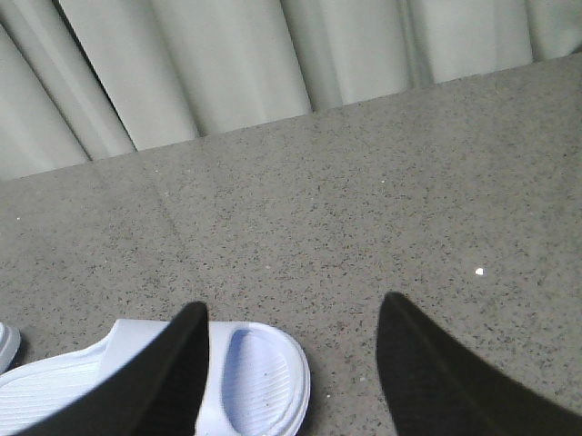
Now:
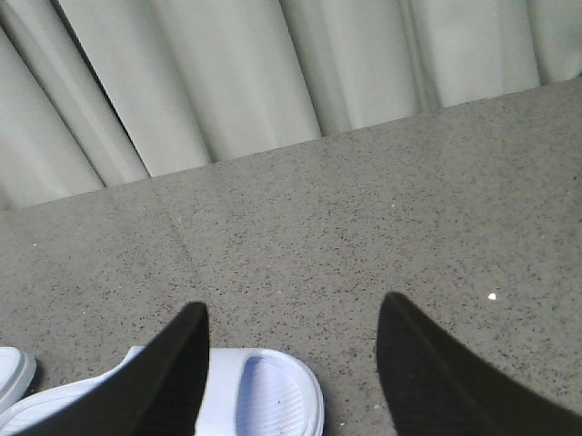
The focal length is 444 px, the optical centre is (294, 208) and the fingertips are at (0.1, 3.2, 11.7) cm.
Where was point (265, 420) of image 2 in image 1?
[251, 391]
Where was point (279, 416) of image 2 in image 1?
[266, 388]
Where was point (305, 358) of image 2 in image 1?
[292, 331]
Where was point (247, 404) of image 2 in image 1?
[234, 376]
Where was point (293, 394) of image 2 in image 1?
[279, 367]
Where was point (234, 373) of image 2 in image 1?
[220, 346]
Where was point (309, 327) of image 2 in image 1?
[297, 301]
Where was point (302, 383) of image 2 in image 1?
[289, 356]
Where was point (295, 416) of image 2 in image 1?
[281, 387]
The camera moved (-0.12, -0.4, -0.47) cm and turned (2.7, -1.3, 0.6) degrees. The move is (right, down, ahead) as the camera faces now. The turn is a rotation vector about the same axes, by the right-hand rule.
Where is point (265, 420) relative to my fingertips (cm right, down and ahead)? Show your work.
In image 1: (251, 391)
Lens distortion: small
With the camera's turn undone = (251, 391) rotated by (-2.7, 1.3, -0.6) degrees = (262, 416)
Parallax in y = 416 − 420 = -4 px, too small to triangulate
Estimated depth ≈ 28.2 cm
Right of the camera ≈ -1.9 cm
Down from the camera ≈ 13.3 cm
Offset = (right, down, depth) − fingertips = (-1.9, 13.3, 28.2) − (0.1, 3.2, 11.7) = (-2.0, 10.1, 16.5) cm
If I closed now, would that point be between the fingertips? no
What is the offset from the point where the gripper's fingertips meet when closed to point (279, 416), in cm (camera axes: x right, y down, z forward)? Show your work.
In image 1: (266, 388)
Lens distortion: small
With the camera's turn undone = (266, 388) rotated by (-2.7, 1.3, -0.6) degrees = (278, 413)
Parallax in y = 413 − 416 = -3 px, too small to triangulate
Estimated depth ≈ 27.9 cm
Right of the camera = (x − centre x) × depth / focal length = (279 − 294) × 27.9 / 444 = -0.9 cm
Down from the camera = (y − centre y) × depth / focal length = (416 − 208) × 27.9 / 444 = 13.1 cm
Offset = (right, down, depth) − fingertips = (-0.9, 13.1, 27.9) − (0.1, 3.2, 11.7) = (-1.0, 9.9, 16.2) cm
If I closed now, would that point be between the fingertips? no
